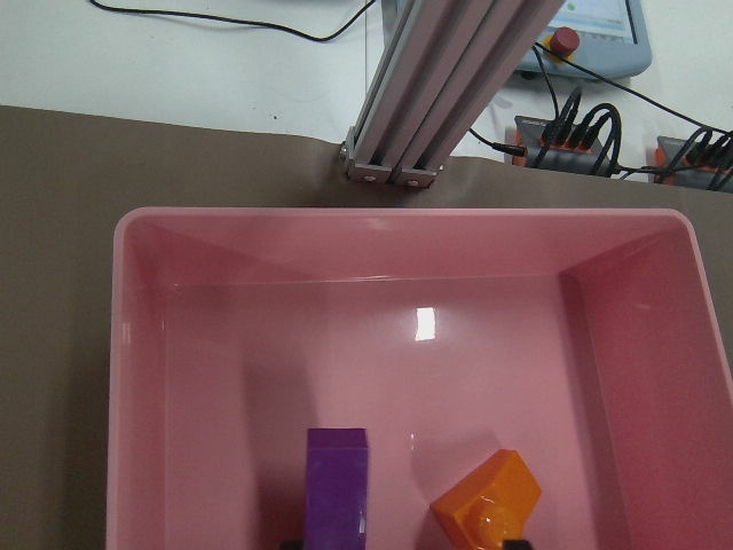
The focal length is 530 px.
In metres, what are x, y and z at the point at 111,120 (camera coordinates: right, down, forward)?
(-0.175, -0.108, 0.364)

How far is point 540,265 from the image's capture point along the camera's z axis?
38.7 centimetres

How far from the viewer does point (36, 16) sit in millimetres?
489

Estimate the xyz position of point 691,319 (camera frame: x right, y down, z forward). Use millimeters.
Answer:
(195, 25, 320)

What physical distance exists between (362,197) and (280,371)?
0.14 m

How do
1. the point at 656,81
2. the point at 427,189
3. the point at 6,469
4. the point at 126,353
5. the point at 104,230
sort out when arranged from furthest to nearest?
the point at 656,81
the point at 427,189
the point at 104,230
the point at 6,469
the point at 126,353

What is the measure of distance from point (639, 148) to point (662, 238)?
32.4cm

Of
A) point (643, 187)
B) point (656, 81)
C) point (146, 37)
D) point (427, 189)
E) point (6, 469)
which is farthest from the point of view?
point (656, 81)

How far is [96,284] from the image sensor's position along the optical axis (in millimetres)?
331

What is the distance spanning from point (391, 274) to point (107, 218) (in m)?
0.19

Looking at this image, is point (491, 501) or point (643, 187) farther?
point (643, 187)

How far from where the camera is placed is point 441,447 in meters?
0.35

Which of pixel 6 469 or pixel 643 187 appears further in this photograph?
pixel 643 187

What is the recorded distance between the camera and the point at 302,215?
0.27 meters

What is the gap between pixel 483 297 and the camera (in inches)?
15.33

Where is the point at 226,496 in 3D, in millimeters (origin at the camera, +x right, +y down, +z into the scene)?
(-83, 129, 314)

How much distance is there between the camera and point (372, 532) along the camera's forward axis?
32.8 centimetres

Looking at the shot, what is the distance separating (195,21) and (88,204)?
275 mm

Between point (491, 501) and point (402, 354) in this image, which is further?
point (402, 354)

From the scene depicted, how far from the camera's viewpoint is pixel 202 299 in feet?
1.12

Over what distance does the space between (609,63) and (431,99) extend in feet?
1.31

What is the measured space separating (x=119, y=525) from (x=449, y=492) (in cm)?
20.4

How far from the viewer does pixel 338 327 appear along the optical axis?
35.8cm
